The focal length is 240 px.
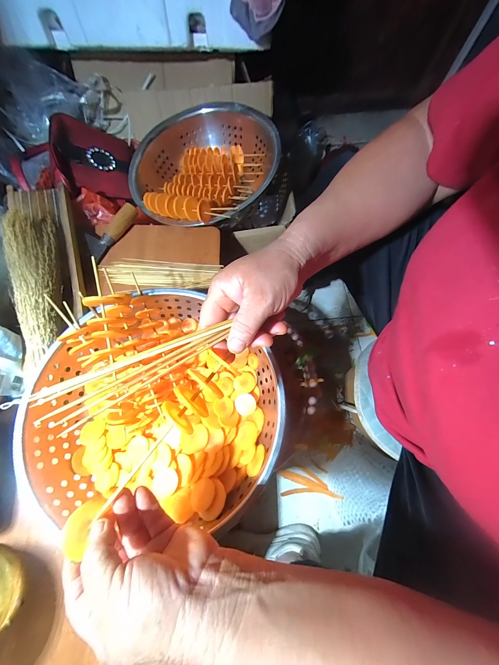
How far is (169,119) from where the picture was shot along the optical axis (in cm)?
61.4

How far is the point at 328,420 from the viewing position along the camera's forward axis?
631mm

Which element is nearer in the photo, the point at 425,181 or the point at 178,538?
the point at 178,538

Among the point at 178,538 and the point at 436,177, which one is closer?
the point at 178,538

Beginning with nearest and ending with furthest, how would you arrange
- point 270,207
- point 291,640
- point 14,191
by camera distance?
point 291,640
point 14,191
point 270,207

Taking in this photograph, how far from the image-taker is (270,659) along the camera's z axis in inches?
5.44

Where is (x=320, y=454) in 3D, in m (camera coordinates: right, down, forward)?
(0.185, 0.319, 0.616)

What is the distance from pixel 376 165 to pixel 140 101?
702 mm

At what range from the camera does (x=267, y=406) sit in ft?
1.163

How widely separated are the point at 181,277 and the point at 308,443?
519 millimetres

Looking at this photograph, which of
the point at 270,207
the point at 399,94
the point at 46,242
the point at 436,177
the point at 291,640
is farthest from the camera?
the point at 399,94

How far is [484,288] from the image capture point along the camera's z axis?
16.6 centimetres

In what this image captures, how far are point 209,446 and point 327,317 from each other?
1.866 ft

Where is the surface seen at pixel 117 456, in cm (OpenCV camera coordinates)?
(-19.0, 17.9, 33.9)

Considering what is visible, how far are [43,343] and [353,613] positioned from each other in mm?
465

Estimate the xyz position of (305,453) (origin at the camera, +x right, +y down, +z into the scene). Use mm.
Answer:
(147, 319, 623)

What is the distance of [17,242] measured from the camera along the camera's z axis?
1.215 feet

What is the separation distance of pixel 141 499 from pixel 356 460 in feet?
1.698

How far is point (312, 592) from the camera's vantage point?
0.538 feet

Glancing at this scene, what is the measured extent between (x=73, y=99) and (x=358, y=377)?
855 mm

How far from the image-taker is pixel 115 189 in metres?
0.555

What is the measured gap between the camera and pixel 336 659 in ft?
0.446

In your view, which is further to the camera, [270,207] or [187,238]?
[270,207]
